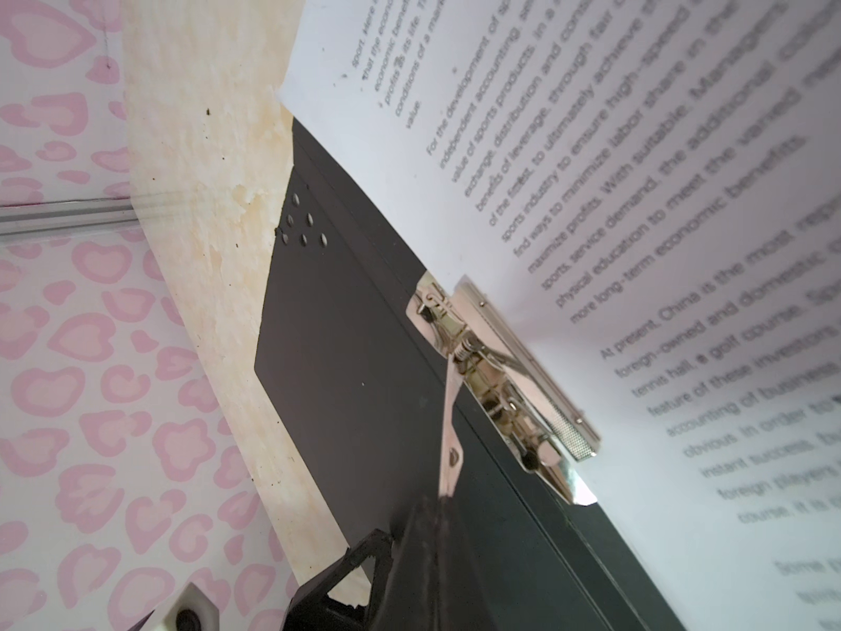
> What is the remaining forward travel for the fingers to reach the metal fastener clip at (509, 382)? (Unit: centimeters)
4.2 centimeters
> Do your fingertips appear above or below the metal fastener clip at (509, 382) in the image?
below
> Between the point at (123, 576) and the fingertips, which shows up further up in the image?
the fingertips
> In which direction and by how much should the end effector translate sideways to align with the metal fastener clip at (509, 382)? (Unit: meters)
0.029 meters right
